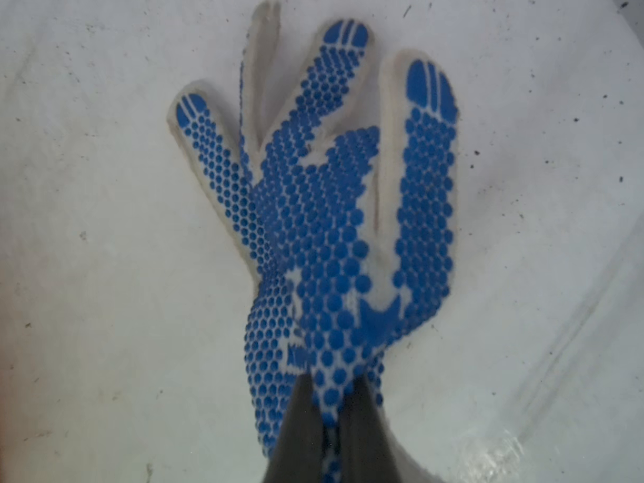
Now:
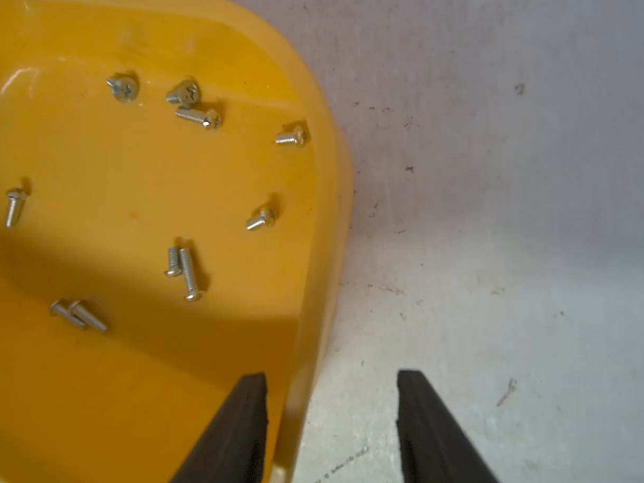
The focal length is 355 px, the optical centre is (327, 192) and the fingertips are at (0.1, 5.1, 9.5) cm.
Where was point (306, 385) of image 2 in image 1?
out of view
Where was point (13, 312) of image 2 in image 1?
out of view
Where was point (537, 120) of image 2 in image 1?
[102, 253]
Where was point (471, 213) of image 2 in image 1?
[80, 342]
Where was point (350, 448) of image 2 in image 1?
out of view
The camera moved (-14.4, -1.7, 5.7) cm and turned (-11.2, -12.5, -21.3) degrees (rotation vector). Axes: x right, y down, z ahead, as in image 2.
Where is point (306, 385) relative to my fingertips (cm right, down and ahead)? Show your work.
In image 1: out of view, so can't triangulate
Depth ≈ 8.5 cm
Right of the camera ≈ -0.5 cm
Down from the camera ≈ 4.3 cm
Offset = (right, down, depth) - fingertips = (-0.5, 4.3, 8.5) - (0.1, 5.1, 9.5) = (-0.6, -0.8, -1.0) cm
Between the fingers? maybe
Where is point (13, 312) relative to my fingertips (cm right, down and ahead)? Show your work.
In image 1: out of view, so can't triangulate
Depth ≈ 19.3 cm
Right of the camera ≈ -17.1 cm
Down from the camera ≈ 6.1 cm
Offset = (right, down, depth) - fingertips = (-17.1, 6.1, 19.3) - (0.1, 5.1, 9.5) = (-17.2, 1.0, 9.8) cm
Between the fingers? no
